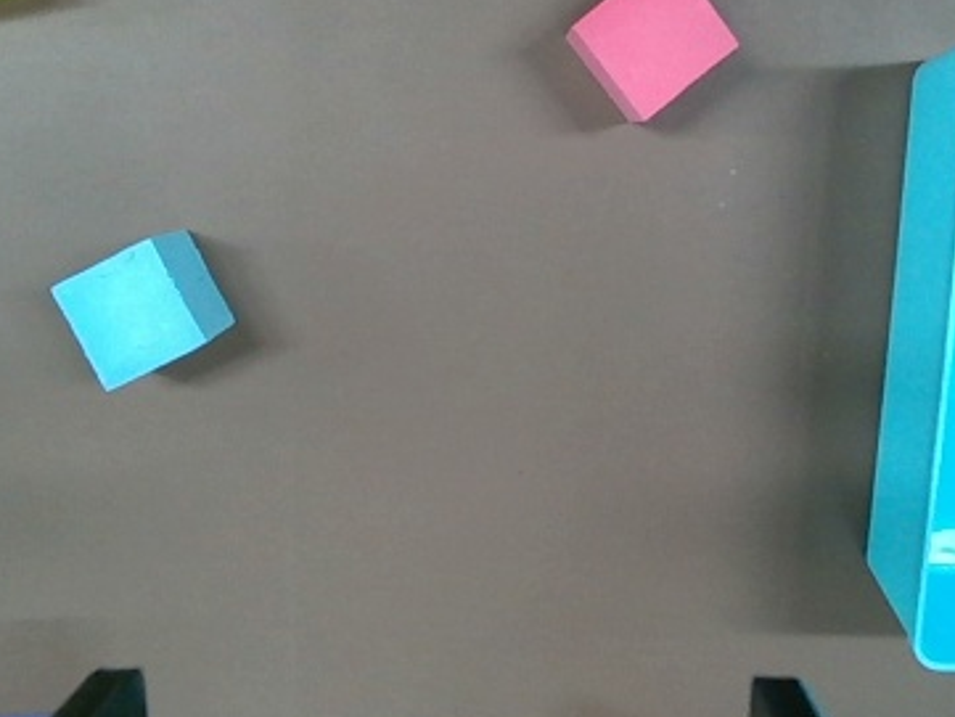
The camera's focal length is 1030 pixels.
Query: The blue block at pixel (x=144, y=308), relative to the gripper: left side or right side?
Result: left
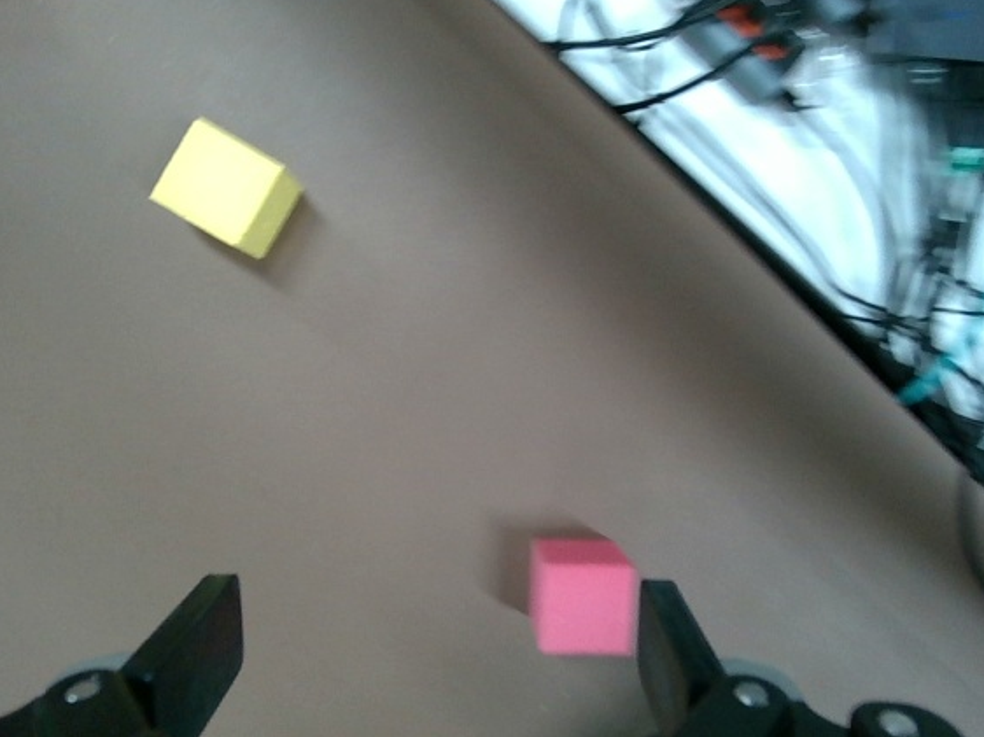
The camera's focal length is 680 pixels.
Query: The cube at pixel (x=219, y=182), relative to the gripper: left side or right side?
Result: left
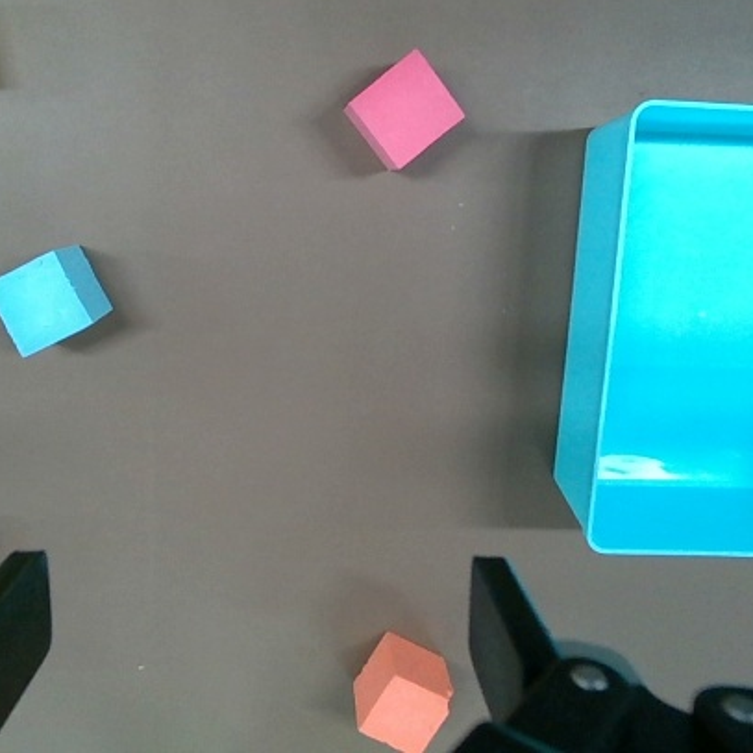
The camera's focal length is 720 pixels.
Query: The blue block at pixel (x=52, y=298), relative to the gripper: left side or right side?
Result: left
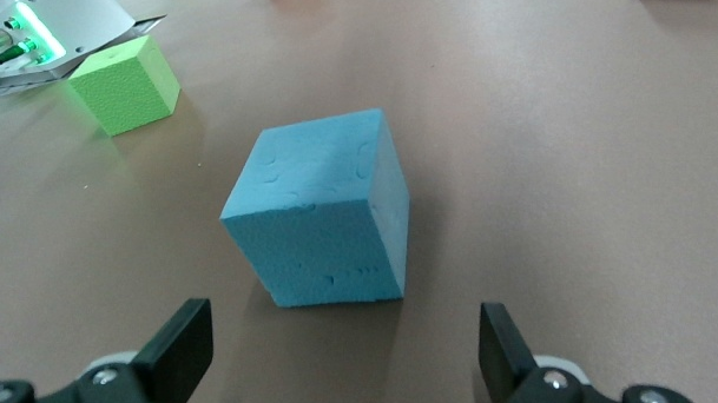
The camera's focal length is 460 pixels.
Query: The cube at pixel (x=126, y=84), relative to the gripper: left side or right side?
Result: left
